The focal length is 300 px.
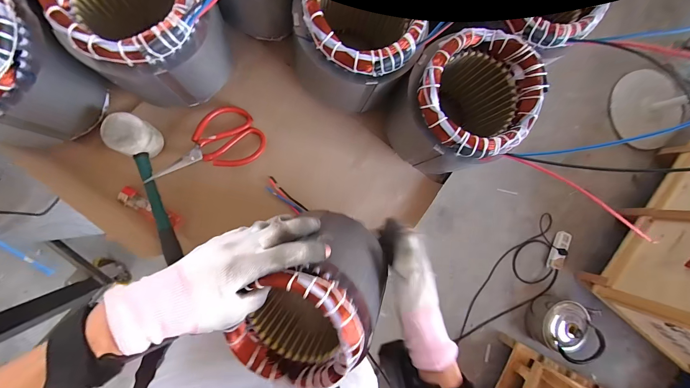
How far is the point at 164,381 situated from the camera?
38.4 cm

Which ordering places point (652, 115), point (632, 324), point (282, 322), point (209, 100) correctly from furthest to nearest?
point (632, 324), point (652, 115), point (209, 100), point (282, 322)

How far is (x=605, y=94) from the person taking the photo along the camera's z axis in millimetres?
1360

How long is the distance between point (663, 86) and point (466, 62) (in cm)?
132.4

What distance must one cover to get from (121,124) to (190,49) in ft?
0.41

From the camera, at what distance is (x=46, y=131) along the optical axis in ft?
1.11

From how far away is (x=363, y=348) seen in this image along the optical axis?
0.28 meters

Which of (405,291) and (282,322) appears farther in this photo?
(282,322)

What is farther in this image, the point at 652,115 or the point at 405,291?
the point at 652,115

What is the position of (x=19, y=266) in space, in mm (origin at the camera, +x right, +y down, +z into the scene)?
(-1126, 252, 1040)

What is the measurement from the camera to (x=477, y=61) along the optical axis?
366 millimetres

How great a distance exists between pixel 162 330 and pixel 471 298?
1.33 m

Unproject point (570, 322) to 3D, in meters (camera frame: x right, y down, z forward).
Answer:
(0.931, 0.533, 1.244)

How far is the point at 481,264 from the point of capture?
1335 mm

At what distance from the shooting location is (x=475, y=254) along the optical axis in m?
1.36

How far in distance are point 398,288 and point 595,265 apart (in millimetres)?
1343

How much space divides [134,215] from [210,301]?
251 millimetres

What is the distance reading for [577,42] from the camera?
345 millimetres

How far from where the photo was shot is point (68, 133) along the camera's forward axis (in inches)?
14.39

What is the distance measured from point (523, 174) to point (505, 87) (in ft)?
3.51

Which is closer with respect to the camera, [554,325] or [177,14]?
[177,14]

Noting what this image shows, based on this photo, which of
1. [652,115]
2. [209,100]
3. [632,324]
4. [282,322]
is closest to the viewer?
[282,322]

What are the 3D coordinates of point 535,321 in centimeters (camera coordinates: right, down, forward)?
(79.7, 53.2, 125.7)
